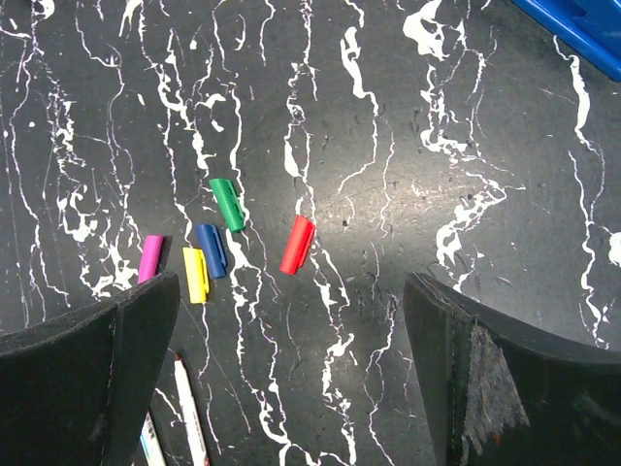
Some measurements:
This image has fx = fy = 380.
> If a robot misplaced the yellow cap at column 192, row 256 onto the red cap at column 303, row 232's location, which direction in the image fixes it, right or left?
left
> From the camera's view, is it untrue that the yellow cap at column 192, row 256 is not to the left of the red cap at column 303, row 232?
yes
